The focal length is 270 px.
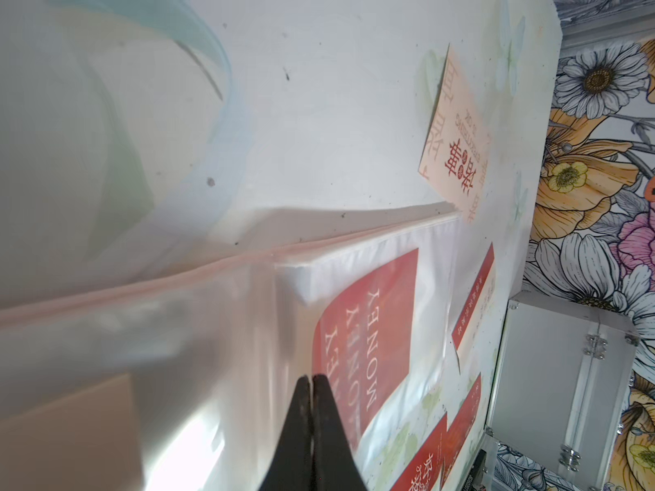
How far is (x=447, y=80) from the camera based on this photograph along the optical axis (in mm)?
205

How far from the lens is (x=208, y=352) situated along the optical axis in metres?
0.088

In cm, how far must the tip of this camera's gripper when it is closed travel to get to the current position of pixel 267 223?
6.1

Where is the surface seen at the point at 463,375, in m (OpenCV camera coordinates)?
(0.181, 0.162, 0.381)

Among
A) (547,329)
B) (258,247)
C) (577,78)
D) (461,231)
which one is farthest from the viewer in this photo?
(577,78)

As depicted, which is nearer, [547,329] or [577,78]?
[547,329]

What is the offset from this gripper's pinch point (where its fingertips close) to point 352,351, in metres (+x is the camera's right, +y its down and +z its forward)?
(0.017, 0.004, 0.050)

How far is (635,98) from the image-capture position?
508 mm

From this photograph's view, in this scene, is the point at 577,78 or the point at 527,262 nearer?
the point at 577,78

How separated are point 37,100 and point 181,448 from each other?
9.7 centimetres

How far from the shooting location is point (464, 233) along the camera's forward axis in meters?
0.286

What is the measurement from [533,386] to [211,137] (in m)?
0.635

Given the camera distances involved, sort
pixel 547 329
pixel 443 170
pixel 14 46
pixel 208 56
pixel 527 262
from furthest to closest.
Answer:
1. pixel 527 262
2. pixel 547 329
3. pixel 443 170
4. pixel 208 56
5. pixel 14 46

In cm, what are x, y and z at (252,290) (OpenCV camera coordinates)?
(-2.7, 1.5, 9.6)

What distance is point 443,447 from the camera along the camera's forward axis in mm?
358

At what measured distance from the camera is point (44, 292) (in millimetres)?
66

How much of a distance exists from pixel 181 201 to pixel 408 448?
0.976 feet

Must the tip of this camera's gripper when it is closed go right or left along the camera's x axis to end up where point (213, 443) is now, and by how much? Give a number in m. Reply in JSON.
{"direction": "left", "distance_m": 0.035}

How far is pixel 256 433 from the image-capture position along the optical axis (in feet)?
0.358

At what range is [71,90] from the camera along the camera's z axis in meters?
0.064

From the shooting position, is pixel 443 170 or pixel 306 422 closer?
pixel 306 422

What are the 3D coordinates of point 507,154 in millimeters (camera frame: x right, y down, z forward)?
(234, -112, 367)

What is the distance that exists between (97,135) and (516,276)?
65.5 cm

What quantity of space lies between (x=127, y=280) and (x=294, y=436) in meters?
0.062

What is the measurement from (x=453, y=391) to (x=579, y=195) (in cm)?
49.6

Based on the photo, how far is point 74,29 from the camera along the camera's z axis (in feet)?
0.204

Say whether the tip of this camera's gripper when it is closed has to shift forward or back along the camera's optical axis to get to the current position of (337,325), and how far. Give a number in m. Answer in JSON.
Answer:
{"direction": "forward", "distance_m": 0.036}
